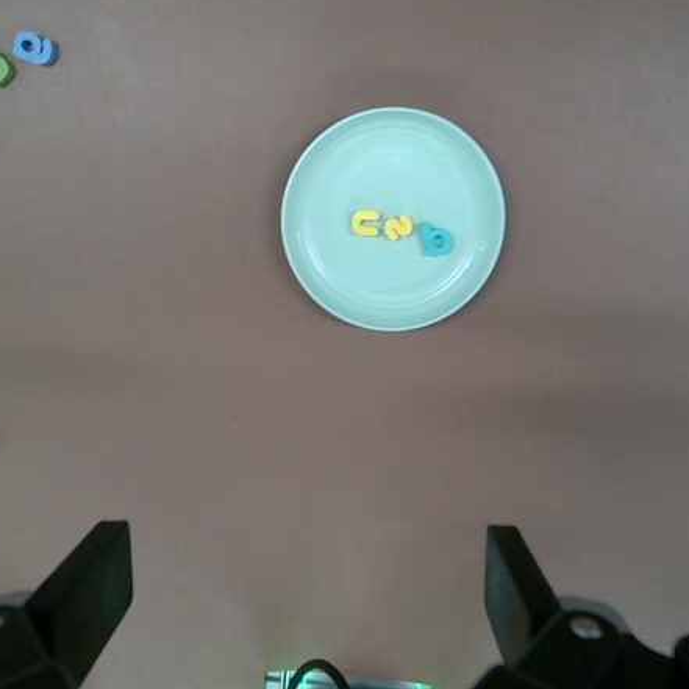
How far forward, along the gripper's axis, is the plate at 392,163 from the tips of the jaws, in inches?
Along the tool axis, the plate at 392,163 sits beyond the tool tip by 15.9in.
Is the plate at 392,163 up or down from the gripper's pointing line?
In the tool frame, the vertical direction toward the plate at 392,163 is up.
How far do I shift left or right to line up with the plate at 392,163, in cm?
Compared with the fingertips, the plate at 392,163 sits off to the side by 5.0cm right.
